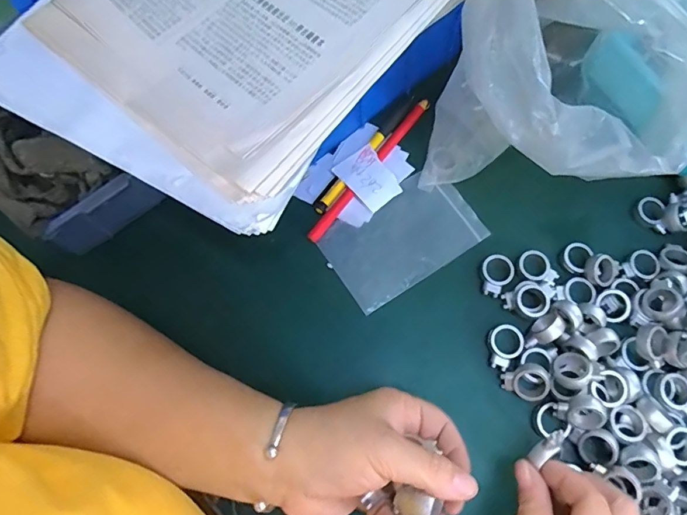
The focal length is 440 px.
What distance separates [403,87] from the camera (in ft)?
1.295

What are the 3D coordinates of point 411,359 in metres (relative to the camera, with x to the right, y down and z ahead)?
(0.051, 0.075, 0.321)

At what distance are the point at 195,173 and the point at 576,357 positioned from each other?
0.284 m

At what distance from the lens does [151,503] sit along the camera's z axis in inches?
9.13

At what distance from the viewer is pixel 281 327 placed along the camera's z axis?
338 mm

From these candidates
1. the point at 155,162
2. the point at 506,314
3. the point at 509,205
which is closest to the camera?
the point at 155,162

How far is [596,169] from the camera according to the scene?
0.274 m

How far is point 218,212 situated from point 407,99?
21.9 cm

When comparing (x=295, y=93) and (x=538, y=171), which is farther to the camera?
(x=538, y=171)

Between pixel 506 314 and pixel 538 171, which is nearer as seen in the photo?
pixel 506 314

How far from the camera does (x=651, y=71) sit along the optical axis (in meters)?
0.288

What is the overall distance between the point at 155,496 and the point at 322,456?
0.082 metres

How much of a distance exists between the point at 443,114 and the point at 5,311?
316mm

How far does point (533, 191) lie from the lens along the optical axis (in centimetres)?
37.1

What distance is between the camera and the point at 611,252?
1.137 ft

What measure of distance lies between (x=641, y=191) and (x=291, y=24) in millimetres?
320

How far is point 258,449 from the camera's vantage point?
0.798ft

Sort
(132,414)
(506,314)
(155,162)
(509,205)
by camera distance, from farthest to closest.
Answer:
(509,205), (506,314), (155,162), (132,414)

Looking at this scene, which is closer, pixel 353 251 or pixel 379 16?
pixel 379 16

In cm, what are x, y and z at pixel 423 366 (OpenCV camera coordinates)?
(6.0, 8.0, 31.8)

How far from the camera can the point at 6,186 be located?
338 mm

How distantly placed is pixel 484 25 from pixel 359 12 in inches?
3.21

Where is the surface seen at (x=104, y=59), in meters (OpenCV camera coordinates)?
(-0.149, -0.127, 0.315)
